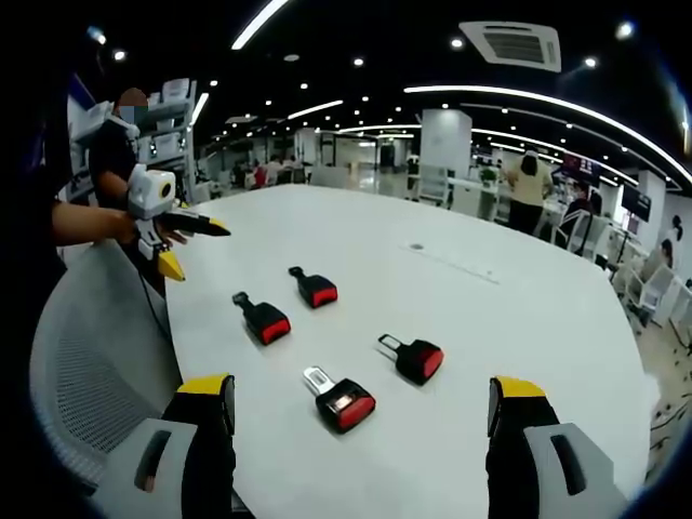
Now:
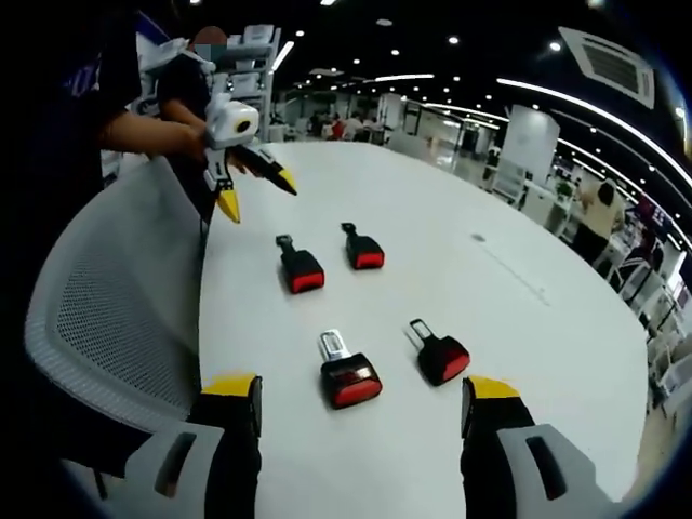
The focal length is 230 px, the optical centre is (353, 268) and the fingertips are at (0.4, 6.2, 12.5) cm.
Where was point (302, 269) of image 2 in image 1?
[266, 321]
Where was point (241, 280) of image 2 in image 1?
[213, 345]
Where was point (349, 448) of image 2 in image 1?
[368, 462]
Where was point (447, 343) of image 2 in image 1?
[416, 346]
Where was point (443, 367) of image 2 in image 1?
[422, 367]
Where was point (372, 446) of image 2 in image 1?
[387, 454]
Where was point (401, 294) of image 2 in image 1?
[362, 317]
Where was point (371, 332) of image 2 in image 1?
[347, 358]
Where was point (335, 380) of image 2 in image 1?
[332, 408]
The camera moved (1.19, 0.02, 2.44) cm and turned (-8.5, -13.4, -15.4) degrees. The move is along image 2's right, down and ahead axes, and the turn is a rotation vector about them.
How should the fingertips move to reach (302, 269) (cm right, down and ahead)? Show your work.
In image 1: (266, 321)
Lens distortion: too large to triangulate
Depth ≈ 30.5 cm
Right of the camera ≈ -6.9 cm
Down from the camera ≈ 0.2 cm
Offset = (right, down, depth) - fingertips = (-6.9, 0.2, 30.5) - (0.4, 6.2, 12.5) = (-7.3, -6.0, 18.0) cm
Between the fingers? no
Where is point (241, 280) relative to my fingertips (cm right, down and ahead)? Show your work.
In image 1: (213, 345)
Lens distortion: too large to triangulate
Depth ≈ 31.9 cm
Right of the camera ≈ -16.9 cm
Down from the camera ≈ 1.9 cm
Offset = (right, down, depth) - fingertips = (-16.9, 1.9, 31.9) - (0.4, 6.2, 12.5) = (-17.3, -4.3, 19.4) cm
Between the fingers? no
